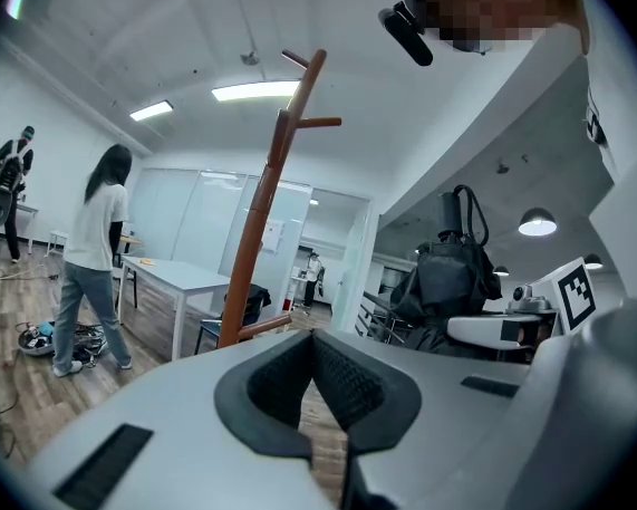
Out of point column 418, row 238 and point column 173, row 237, which is closer in? -> point column 173, row 237
Out of point column 411, row 213 and point column 189, row 164, which is closer in? -> point column 189, row 164
Out of point column 307, row 325 and point column 299, row 308, which is closer in? -> point column 307, row 325
How much distance separates the camera from point column 322, row 279? -> about 5.27m
How much distance lies between point column 173, row 237 and point column 322, row 279, point to point? -> about 4.09m
Roughly how far is point column 411, row 213 from point column 307, row 325 in the actual scene? -> about 4.00m
